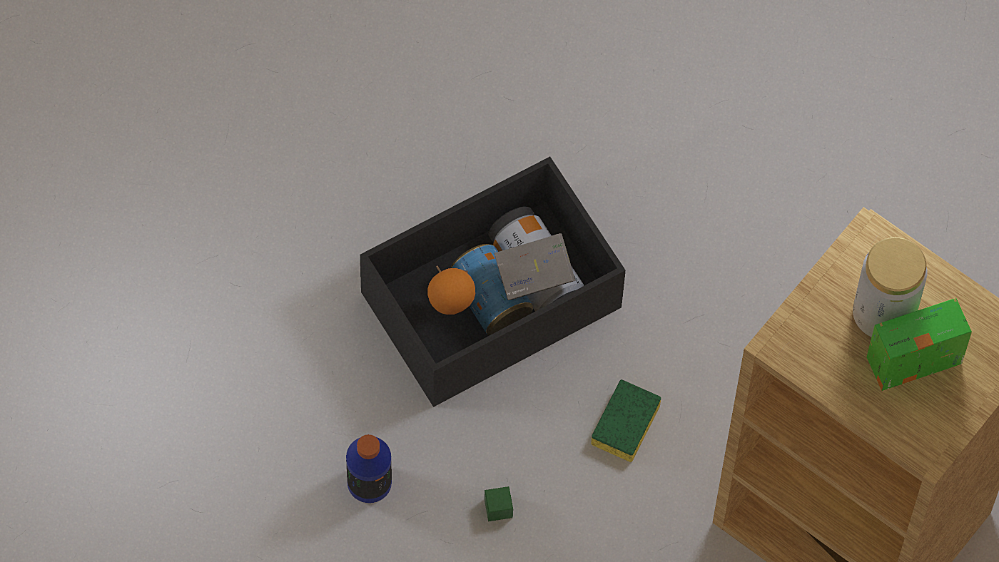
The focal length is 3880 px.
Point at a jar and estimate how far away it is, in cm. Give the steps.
Pixel: (889, 282)
Opposite edges: (882, 322), (902, 238)
Span in the image = sqrt((902 - 882)**2 + (322 - 238)**2) = 86 px
Actual span ~ 10.8 cm
Depth = focal length * actual span / span in the image = 3880 * 10.8 / 86 = 487.3 cm
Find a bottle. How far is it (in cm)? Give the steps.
Pixel: (369, 468)
Opposite edges: (347, 468), (391, 468)
Span in the image = 391 - 347 = 44 px
Actual span ~ 5.9 cm
Depth = focal length * actual span / span in the image = 3880 * 5.9 / 44 = 520.3 cm
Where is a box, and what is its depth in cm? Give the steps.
Pixel: (918, 344)
Opposite edges: (868, 361), (969, 327)
Span in the image = sqrt((969 - 868)**2 + (361 - 327)**2) = 107 px
Actual span ~ 13.3 cm
Depth = focal length * actual span / span in the image = 3880 * 13.3 / 107 = 482.3 cm
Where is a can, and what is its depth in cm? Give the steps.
Pixel: (491, 290)
Opposite edges: (466, 251), (512, 322)
Span in the image = sqrt((512 - 466)**2 + (322 - 251)**2) = 85 px
Actual span ~ 11.8 cm
Depth = focal length * actual span / span in the image = 3880 * 11.8 / 85 = 538.6 cm
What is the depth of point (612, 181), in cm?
544.3
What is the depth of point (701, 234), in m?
5.41
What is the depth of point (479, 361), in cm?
524.0
